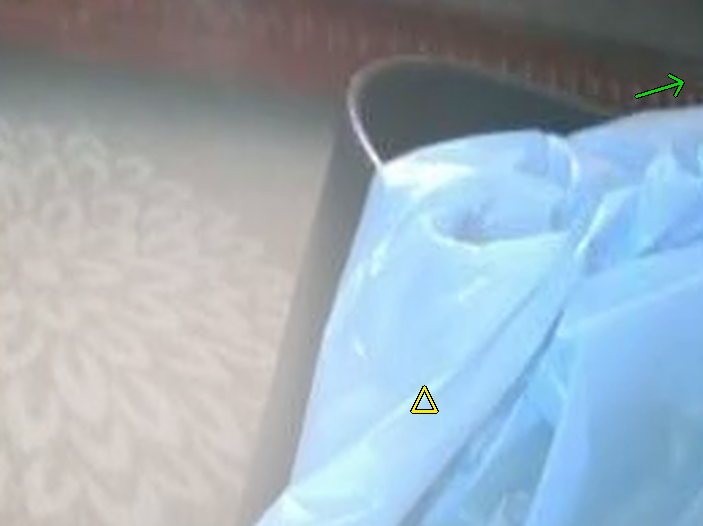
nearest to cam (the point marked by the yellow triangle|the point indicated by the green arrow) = the point marked by the yellow triangle
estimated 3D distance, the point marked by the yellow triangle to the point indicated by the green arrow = 116 cm
